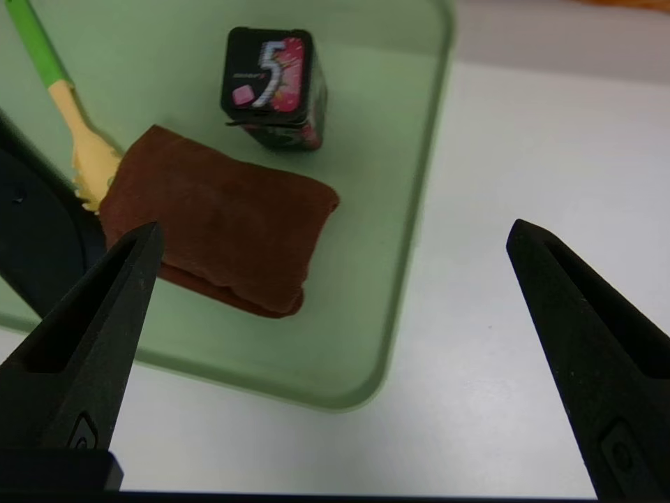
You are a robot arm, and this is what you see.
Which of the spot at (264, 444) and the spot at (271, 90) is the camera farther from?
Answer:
the spot at (264, 444)
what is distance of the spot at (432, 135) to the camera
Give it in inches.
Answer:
10.9 inches
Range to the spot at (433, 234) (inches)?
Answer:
11.3 inches
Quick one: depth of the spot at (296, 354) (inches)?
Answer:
11.5 inches
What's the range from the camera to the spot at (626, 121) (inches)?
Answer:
11.0 inches
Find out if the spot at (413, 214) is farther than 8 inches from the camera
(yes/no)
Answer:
yes
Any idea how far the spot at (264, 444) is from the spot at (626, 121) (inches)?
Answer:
11.7 inches
